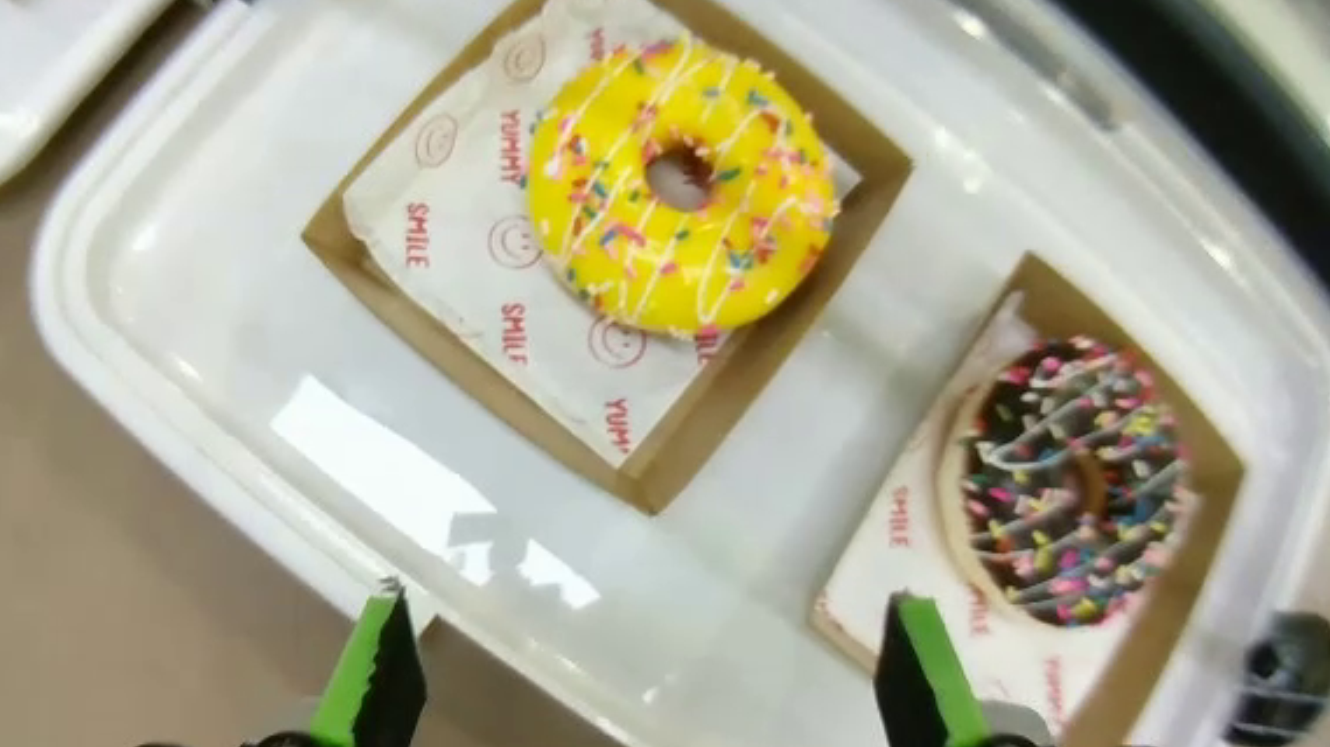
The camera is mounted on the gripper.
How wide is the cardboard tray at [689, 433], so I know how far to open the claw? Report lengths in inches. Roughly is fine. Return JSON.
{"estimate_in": 5}

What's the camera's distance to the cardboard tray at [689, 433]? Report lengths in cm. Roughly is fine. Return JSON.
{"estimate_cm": 25}

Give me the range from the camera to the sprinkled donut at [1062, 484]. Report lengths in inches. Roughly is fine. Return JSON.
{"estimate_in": 9}

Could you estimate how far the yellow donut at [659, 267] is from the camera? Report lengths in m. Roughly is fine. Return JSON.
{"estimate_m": 0.24}

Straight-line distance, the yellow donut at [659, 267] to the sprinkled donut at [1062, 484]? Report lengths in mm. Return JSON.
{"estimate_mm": 141}

